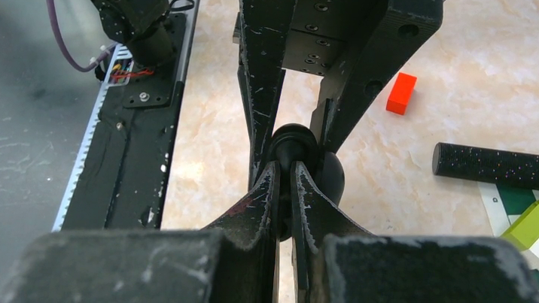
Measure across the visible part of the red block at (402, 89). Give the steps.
True size ≈ 5.4 cm
Edges: (394, 112), (408, 75)
Apparent size = sqrt((408 - 394)^2 + (112 - 75)^2) = 40 px
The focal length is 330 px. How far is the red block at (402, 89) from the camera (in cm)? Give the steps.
Distance = focal length * true size / apparent size = 330 * 5.4 / 40 = 44.6 cm
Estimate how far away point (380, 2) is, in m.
0.122
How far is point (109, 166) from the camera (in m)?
0.424
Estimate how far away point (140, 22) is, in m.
0.417
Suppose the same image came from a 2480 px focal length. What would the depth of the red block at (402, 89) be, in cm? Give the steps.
Distance = focal length * true size / apparent size = 2480 * 5.4 / 40 = 334.8 cm
